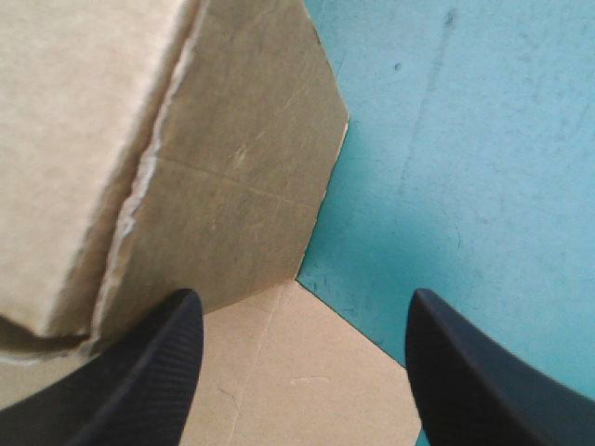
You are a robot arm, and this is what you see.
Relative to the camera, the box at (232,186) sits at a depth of 129 millimetres.
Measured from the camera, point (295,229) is 224 millimetres away.
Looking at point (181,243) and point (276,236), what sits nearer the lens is point (181,243).
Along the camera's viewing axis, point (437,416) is 99 millimetres out.
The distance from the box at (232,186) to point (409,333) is 61 millimetres.
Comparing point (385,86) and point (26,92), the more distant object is point (385,86).
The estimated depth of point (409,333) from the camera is 117 millimetres.
